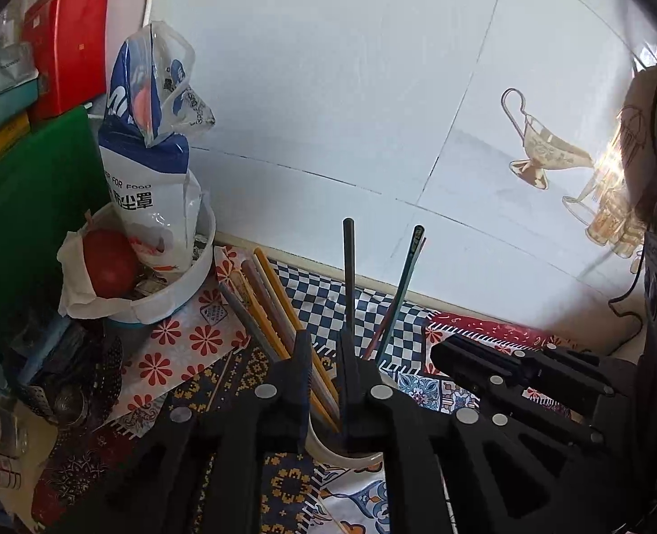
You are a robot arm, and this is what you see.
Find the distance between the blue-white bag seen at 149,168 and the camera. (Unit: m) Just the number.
0.17
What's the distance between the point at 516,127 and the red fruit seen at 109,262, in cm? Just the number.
42
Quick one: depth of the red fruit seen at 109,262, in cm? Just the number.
22
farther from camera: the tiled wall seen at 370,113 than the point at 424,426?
yes
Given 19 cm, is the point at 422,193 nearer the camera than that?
no
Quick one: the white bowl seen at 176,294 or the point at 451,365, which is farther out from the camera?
white bowl seen at 176,294
